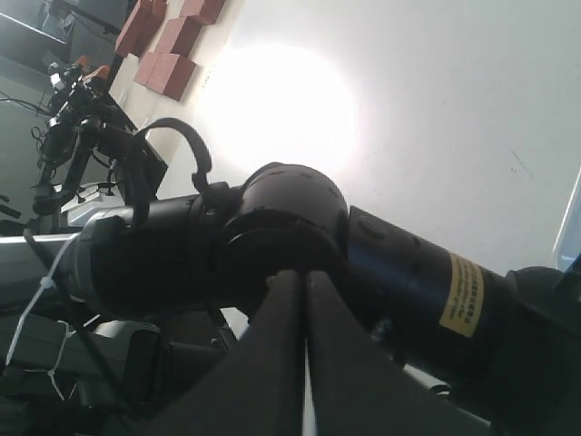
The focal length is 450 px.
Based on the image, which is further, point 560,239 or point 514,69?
point 514,69

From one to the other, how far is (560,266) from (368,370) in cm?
31.9

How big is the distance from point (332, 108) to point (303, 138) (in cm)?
6.4

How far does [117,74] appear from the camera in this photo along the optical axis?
224.2 centimetres

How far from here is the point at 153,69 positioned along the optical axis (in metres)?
1.491

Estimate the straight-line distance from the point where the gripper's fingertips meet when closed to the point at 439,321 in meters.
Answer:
0.109

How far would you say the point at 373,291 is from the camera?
20.2 cm

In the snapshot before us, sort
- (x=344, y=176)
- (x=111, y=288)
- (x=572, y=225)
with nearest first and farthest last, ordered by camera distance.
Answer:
(x=111, y=288), (x=572, y=225), (x=344, y=176)

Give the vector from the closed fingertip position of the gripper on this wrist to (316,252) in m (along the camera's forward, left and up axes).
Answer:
(0.073, -0.012, 0.009)

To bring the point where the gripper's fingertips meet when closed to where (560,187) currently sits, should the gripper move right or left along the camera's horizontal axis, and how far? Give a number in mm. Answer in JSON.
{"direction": "right", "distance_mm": 216}

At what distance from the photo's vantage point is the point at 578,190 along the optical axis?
0.343m

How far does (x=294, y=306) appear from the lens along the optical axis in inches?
4.09

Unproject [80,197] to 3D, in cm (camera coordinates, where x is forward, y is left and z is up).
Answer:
(147.1, 68.1, 0.2)

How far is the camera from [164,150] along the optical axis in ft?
4.172

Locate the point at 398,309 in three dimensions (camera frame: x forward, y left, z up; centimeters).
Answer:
(20.3, -4.9, -5.0)

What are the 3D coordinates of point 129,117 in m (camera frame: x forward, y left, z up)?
(1.543, 0.547, 0.277)

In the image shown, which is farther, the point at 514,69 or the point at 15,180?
the point at 15,180

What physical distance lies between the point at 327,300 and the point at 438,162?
0.391 metres

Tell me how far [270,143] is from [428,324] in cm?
57.3

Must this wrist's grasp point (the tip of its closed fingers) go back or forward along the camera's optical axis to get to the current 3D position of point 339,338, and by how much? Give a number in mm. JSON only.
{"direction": "back", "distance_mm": 34}

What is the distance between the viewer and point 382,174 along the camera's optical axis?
20.37 inches

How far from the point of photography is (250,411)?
0.210 feet

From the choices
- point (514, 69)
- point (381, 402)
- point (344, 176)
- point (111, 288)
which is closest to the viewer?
point (381, 402)

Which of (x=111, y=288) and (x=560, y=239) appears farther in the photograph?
(x=560, y=239)

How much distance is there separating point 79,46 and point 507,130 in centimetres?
384.1

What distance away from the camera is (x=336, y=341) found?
0.086 m

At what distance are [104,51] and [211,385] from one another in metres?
4.056
